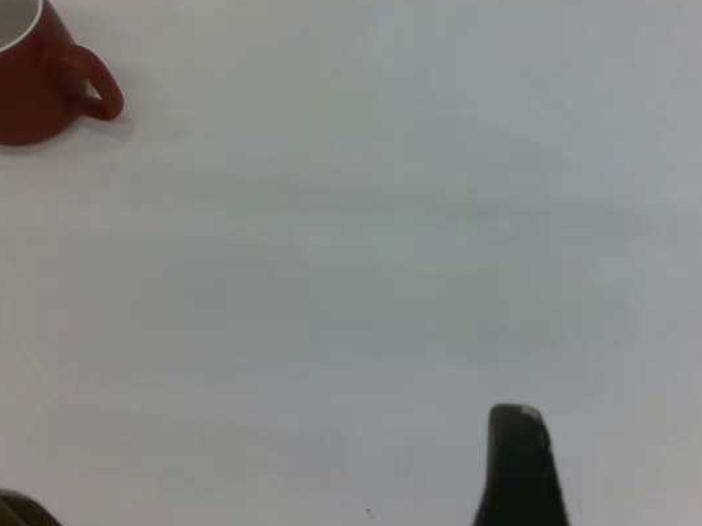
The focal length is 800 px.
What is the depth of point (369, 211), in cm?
53.3
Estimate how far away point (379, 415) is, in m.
0.466
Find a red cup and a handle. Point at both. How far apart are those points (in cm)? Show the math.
Red cup: pixel (33, 75), depth: about 50.3 cm
Handle: pixel (103, 108), depth: about 55.1 cm
Offset across the image: about 2.9 cm
Depth offset = 55.1 - 50.3 = 4.8 cm
Distance = sqrt(offset across the image^2 + depth offset^2) = sqrt(2.9^2 + 4.8^2) = 5.6 cm
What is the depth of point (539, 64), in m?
0.595
